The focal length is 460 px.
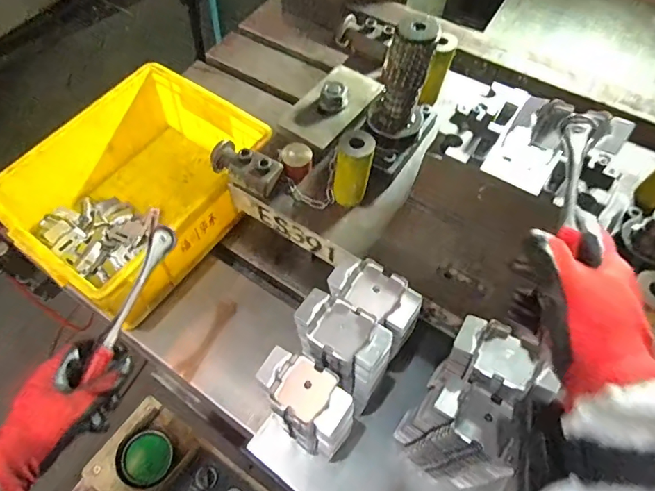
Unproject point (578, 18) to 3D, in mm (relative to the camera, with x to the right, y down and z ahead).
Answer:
(572, -525, 1135)

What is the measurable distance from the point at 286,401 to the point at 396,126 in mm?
361

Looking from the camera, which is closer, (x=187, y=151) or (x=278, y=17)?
(x=187, y=151)

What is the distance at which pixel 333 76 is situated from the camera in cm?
67.6

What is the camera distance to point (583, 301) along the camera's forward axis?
31.8cm

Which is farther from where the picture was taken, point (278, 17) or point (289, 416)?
point (278, 17)

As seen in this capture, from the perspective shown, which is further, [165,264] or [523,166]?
[165,264]

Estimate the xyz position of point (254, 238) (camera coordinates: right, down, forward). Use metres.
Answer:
(-0.115, -0.011, 0.696)

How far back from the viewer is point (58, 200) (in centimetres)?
67.4

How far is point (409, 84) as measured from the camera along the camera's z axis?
21.05 inches

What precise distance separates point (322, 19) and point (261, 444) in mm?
852

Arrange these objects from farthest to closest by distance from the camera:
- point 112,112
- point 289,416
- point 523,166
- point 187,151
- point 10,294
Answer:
point 10,294 > point 187,151 > point 112,112 > point 523,166 > point 289,416

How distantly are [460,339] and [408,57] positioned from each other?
0.30 meters

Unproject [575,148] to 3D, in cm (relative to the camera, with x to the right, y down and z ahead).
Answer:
(21.1, -8.4, 42.6)

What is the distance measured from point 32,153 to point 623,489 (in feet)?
2.38

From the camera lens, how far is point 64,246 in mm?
657

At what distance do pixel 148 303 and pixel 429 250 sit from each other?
38.4 cm

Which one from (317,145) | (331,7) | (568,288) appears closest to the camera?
(568,288)

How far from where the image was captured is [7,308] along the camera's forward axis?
169.5cm

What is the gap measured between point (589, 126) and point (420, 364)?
337 mm

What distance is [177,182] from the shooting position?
2.444 ft

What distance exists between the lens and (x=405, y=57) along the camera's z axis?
0.51 m

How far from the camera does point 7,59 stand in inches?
87.26
